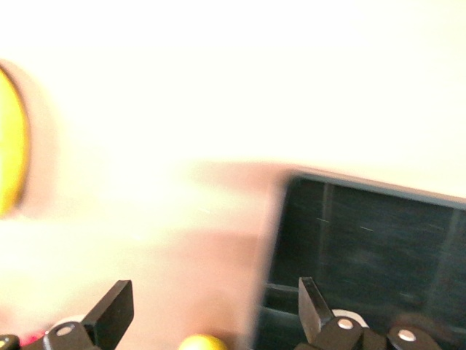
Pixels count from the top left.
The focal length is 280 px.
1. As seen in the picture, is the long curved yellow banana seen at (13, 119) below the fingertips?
No.
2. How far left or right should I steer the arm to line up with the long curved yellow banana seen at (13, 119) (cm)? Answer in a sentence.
Centering the tool tip on the long curved yellow banana seen at (13, 119) calls for a sideways translation of 22.5 centimetres to the left.
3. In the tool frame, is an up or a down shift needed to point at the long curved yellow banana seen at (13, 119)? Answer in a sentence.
To aim directly at the long curved yellow banana seen at (13, 119), the end effector must shift, in its own frame, up.
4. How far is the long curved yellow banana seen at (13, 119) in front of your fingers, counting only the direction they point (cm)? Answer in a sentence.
Counting only the direction the gripper points, the long curved yellow banana seen at (13, 119) is ahead of the jaw tips by 14.2 centimetres.
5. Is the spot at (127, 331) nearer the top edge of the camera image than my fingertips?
No.
